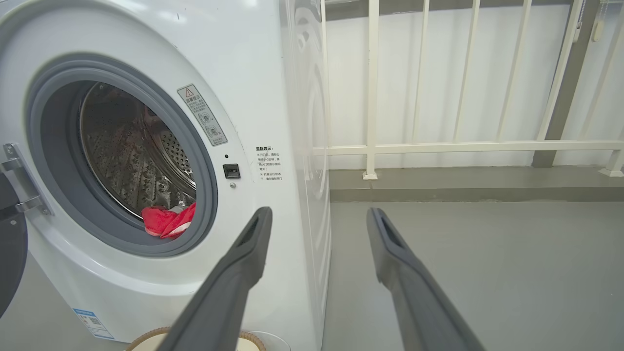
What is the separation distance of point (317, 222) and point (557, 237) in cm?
87.1

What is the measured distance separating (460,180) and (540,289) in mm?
523

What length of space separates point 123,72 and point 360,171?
1013 millimetres

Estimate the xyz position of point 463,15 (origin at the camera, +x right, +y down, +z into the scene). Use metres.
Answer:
(0.579, -0.598, 0.861)

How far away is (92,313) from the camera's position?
0.51 metres

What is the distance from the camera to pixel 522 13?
0.82 meters

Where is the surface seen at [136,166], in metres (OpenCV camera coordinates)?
(-0.475, -0.020, 0.642)

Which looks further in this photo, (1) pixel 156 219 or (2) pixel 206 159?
(1) pixel 156 219

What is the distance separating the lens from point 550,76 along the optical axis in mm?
878

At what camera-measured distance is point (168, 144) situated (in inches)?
27.91

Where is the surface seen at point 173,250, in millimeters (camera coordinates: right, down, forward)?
(-239, 134, 414)

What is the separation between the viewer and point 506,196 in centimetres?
96.4

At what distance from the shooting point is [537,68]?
0.87 metres

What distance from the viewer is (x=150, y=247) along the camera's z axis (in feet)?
1.40

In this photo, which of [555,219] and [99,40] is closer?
[99,40]

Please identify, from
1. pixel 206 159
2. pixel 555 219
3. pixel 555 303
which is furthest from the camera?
pixel 555 219

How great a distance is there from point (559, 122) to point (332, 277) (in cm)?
112.4

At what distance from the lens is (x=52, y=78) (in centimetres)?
31.0

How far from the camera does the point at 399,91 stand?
1004 mm

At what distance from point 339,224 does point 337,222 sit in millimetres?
12

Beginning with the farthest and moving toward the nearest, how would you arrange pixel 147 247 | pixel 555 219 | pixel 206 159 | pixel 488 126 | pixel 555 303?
1. pixel 488 126
2. pixel 555 219
3. pixel 555 303
4. pixel 147 247
5. pixel 206 159

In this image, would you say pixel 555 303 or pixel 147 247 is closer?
pixel 147 247

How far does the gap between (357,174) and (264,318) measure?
2.724 feet
